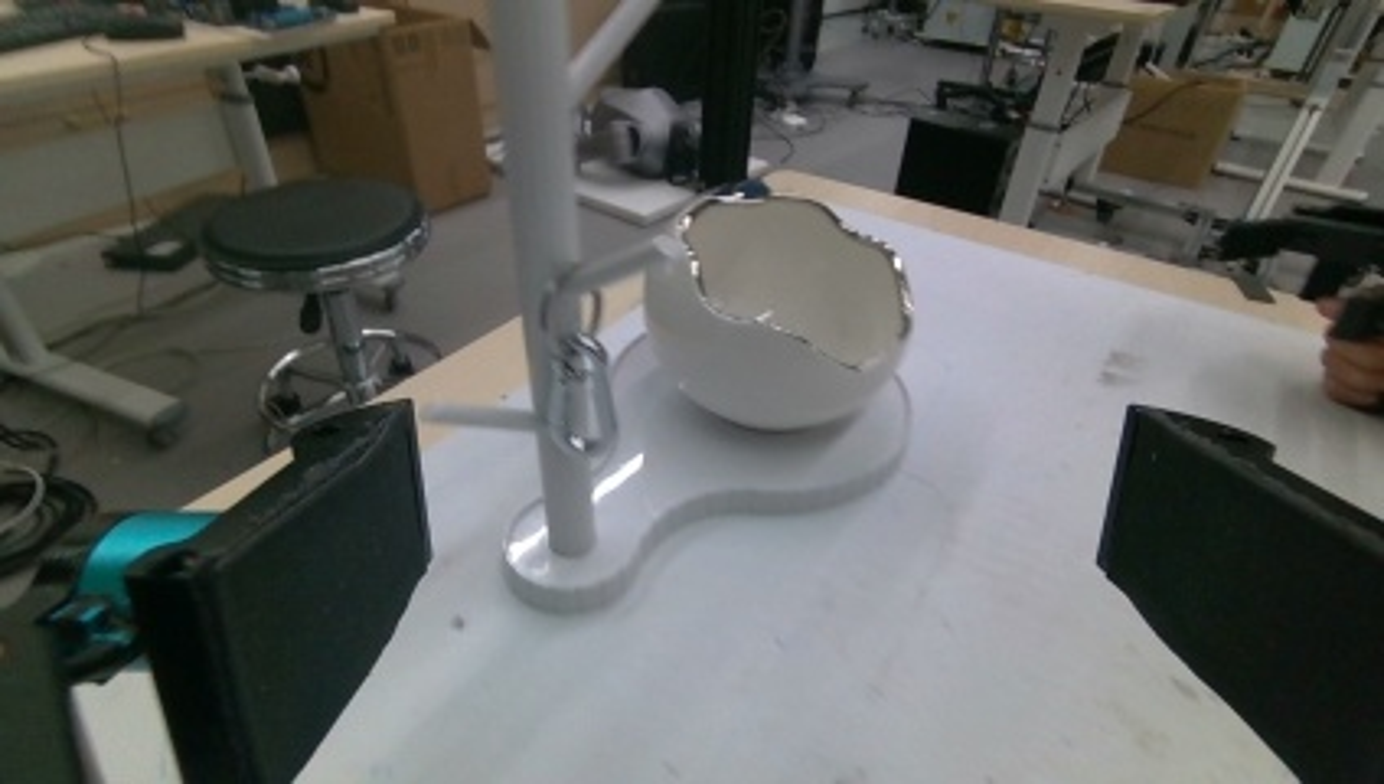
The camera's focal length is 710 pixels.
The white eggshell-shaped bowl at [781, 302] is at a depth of 395 mm.
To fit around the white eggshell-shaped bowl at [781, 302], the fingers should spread 132 mm.
